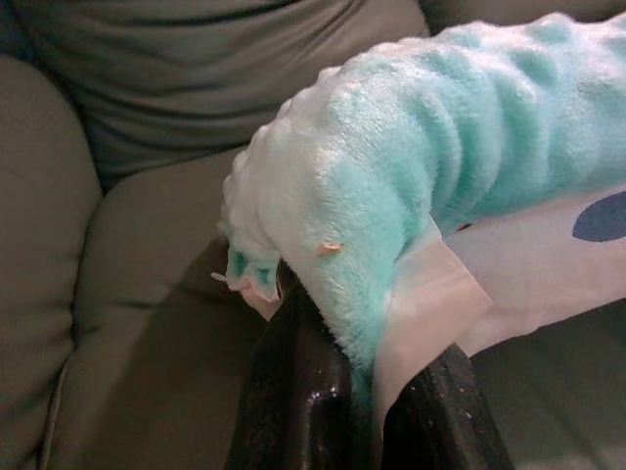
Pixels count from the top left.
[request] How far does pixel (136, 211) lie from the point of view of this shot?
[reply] Looks like 386 mm.
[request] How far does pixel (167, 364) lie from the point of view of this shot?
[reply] Looks like 202 mm.
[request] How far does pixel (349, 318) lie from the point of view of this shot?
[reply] Looks like 65 mm.
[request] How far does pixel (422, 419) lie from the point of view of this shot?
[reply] Looks like 58 mm.
